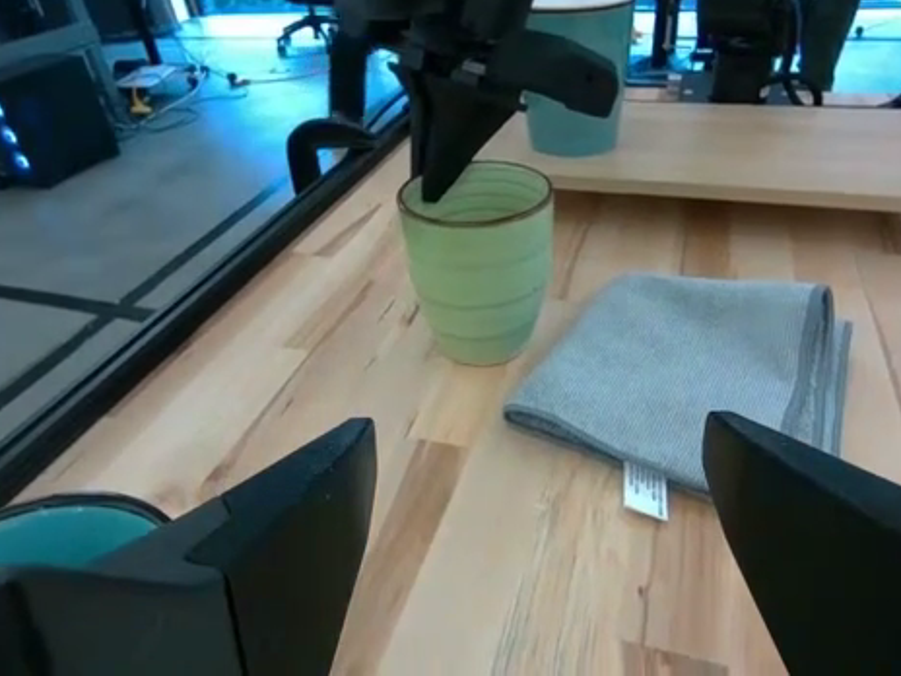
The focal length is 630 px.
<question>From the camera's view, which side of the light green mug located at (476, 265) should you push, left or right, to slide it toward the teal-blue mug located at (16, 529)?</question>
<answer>right</answer>
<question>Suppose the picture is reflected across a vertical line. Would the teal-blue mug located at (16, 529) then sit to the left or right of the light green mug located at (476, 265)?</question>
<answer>right</answer>
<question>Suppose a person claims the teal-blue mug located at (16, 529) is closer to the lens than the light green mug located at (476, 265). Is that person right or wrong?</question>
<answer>right</answer>
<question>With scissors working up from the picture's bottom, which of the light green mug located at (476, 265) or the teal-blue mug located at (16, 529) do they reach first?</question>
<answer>the teal-blue mug</answer>
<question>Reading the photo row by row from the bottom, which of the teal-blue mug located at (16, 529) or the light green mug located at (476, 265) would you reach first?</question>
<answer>the teal-blue mug</answer>
